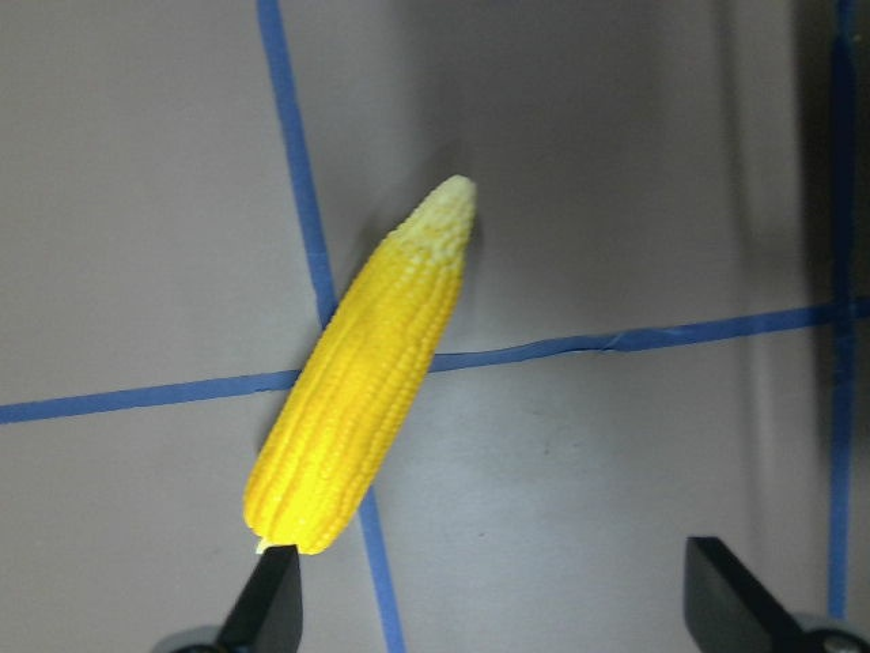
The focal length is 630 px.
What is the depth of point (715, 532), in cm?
33.4
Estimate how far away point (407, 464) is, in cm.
32.6
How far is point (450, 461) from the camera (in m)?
0.326
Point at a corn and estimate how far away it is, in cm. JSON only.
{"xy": [336, 427], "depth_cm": 26.8}
